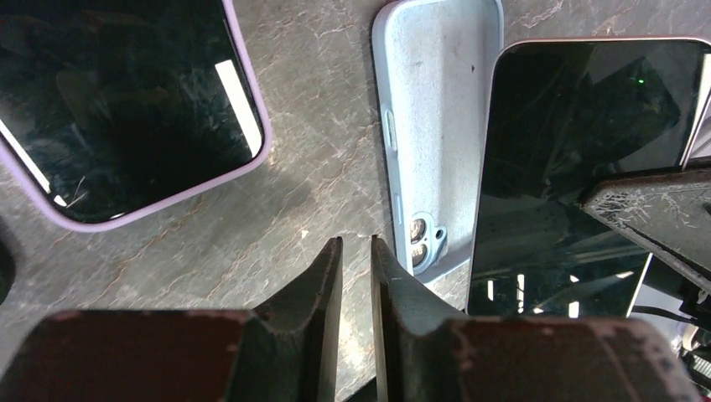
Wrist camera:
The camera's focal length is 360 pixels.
camera to the purple-cased phone near (126, 100) distance pls
Measure in cm. Reply in plain English.

The depth of the purple-cased phone near (126, 100) is 10.9 centimeters.

camera to the spot at (240, 116) distance pls
Measure in cm. Reply in plain English.

The depth of the spot at (240, 116) is 12.8 centimeters.

camera to the spot at (568, 120) distance pls
Measure in cm. Reply in plain English.

The depth of the spot at (568, 120) is 13.7 centimeters.

camera to the spot at (256, 259) distance pls
Measure in cm. Reply in plain English.

The depth of the spot at (256, 259) is 16.3 centimeters.

camera to the spot at (369, 23) distance pls
Measure in cm. Reply in plain English.

The depth of the spot at (369, 23) is 15.6 centimeters.

camera to the spot at (583, 226) distance pls
Measure in cm. Reply in plain English.

The depth of the spot at (583, 226) is 15.3 centimeters.

